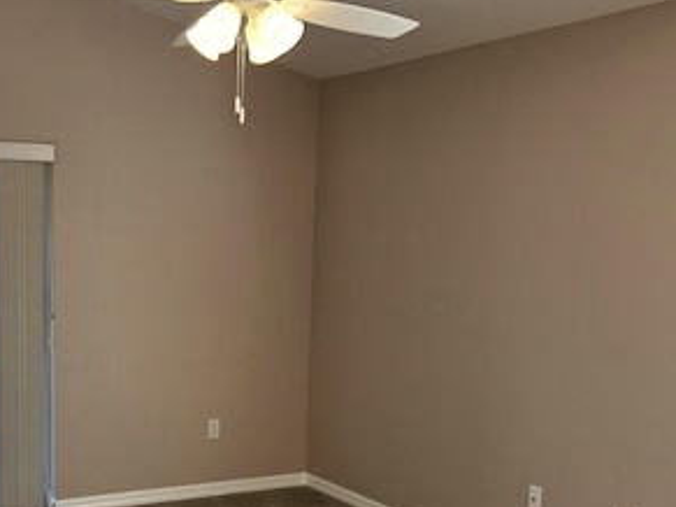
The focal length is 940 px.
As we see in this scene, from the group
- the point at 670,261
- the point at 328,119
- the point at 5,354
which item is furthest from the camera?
the point at 328,119

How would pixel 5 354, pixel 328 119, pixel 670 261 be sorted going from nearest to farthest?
pixel 670 261
pixel 5 354
pixel 328 119

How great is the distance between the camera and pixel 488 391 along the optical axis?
476cm

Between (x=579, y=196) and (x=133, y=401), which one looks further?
(x=133, y=401)

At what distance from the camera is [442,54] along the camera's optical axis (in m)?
5.08

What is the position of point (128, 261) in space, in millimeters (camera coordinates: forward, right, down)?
(5295, -1188, 42)

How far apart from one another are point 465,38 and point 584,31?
620 mm

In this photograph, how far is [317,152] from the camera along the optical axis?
5.97 meters

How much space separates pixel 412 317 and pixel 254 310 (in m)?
1.08

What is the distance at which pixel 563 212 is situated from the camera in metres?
4.42

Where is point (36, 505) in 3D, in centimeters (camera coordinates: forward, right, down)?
(508, -171, 143)

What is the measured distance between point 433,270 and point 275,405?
1.48m

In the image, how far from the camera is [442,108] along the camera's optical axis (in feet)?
16.6

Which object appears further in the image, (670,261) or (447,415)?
(447,415)

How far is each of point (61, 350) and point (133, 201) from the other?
94 centimetres

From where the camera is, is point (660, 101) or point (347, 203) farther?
point (347, 203)

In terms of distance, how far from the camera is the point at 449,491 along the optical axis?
16.2ft

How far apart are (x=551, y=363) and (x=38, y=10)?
3159 mm

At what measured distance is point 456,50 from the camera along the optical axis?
4.99 metres

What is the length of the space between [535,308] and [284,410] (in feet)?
6.65

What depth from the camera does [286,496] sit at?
574cm

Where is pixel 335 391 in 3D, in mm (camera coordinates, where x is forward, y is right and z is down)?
(5804, -15, 852)

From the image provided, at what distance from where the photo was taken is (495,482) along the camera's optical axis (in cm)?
469
